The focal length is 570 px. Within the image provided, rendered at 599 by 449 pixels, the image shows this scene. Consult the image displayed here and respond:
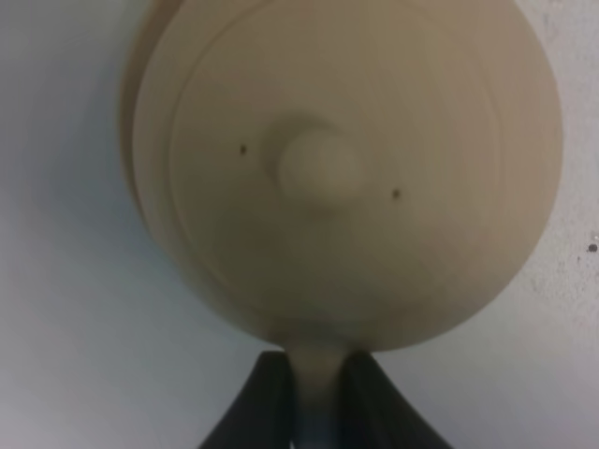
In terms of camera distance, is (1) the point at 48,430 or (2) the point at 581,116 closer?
(2) the point at 581,116

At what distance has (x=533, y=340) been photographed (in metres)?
0.174

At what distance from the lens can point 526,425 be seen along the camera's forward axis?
181 millimetres

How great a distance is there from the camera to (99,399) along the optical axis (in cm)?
19.1

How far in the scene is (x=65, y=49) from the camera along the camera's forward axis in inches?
6.39

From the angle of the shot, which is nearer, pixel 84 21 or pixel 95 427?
pixel 84 21

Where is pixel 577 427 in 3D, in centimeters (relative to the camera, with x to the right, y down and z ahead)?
(8.7, 6.4, 18.0)

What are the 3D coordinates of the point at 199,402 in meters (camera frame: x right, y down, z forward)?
(-0.032, 0.059, 0.189)

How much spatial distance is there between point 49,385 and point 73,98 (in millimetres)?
95

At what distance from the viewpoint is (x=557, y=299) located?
17.0 cm

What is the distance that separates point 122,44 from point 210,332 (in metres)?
0.090

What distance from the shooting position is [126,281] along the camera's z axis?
0.590 ft

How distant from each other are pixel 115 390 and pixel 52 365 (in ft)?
0.073

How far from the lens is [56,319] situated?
0.185 metres

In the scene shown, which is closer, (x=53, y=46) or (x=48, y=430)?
(x=53, y=46)

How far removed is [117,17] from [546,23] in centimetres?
11.5

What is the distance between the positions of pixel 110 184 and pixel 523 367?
13.7 cm

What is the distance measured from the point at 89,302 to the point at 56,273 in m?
0.014

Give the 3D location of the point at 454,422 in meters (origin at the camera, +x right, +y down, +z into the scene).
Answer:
(0.050, 0.064, 0.184)

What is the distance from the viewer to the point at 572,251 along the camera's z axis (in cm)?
16.6

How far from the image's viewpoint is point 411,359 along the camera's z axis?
0.178 m
